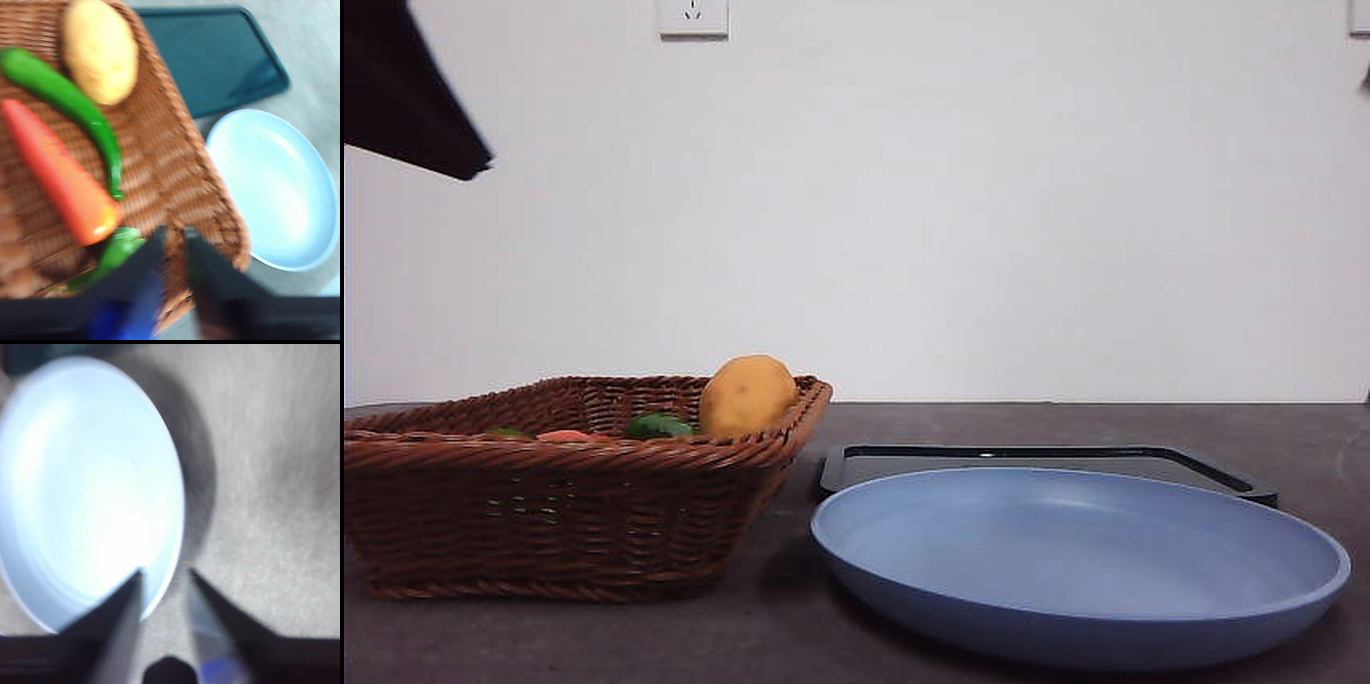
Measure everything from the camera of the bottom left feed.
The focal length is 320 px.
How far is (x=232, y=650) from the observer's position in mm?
71

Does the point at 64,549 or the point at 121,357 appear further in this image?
the point at 64,549

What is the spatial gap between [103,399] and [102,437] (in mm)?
27

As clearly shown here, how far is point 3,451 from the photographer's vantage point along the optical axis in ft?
0.883

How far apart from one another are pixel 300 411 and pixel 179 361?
0.087 metres

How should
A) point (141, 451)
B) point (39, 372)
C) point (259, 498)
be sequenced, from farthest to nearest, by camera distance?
point (39, 372)
point (141, 451)
point (259, 498)

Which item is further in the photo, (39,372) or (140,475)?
(39,372)

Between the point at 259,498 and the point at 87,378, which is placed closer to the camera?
the point at 259,498

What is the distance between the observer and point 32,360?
0.288m

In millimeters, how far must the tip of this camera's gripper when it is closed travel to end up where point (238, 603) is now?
86

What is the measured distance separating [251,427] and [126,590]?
4.96 inches

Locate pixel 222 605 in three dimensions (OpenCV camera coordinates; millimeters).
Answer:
(16, 27, 97)

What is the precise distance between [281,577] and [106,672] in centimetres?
13.2

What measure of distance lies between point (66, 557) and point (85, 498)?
0.178 ft

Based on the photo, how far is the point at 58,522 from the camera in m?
0.268

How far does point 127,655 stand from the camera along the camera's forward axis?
94 mm

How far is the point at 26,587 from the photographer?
0.863ft

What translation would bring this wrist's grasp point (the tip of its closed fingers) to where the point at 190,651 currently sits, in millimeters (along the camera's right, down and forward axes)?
(14, 63, 92)

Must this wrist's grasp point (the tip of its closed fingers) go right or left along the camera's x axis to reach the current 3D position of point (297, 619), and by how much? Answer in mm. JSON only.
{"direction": "right", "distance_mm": 71}

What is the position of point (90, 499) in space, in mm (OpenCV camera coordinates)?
(-62, -11, 248)

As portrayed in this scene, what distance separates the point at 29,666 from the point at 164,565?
0.159 m

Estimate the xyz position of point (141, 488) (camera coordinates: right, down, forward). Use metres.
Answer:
(-0.019, -0.018, 0.222)

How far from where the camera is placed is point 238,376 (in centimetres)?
18.9

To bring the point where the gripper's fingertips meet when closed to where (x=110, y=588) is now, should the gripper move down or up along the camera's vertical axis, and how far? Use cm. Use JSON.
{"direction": "down", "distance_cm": 2.7}

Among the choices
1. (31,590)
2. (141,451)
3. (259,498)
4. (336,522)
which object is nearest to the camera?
(336,522)

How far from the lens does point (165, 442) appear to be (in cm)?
20.8

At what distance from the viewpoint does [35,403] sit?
25.1 cm
